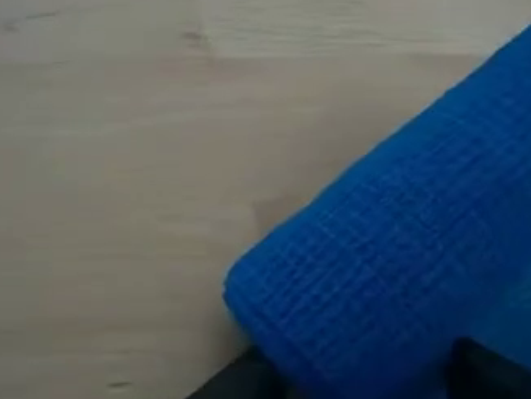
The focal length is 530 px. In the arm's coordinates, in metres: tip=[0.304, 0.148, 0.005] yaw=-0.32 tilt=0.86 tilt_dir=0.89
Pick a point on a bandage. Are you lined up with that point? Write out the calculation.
Bandage: at (476, 232)
Going straight down, the gripper lands at: (364, 361)
Gap right in the image ≈ 0.009 m
Gap up in the image ≈ 0.018 m
Image right, in the arm's axes = (cos(yaw), sin(yaw)) = (cos(-0.32), sin(-0.32)) = (0.949, -0.315)
Image up, in the arm's axes = (-sin(yaw), cos(yaw)) = (0.315, 0.949)
Move = gap right · image right + gap up · image up = 0.009 · (0.949, -0.315) + 0.018 · (0.315, 0.949) = (0.014, 0.014) m
Goal = tip + move = (0.304, 0.148) + (0.014, 0.014) = (0.318, 0.162) m
Distance to move = √(0.014² + 0.014²) = 0.01980 m
Lined up (within 0.02 m)? 0.01980 < 0.02, so yes
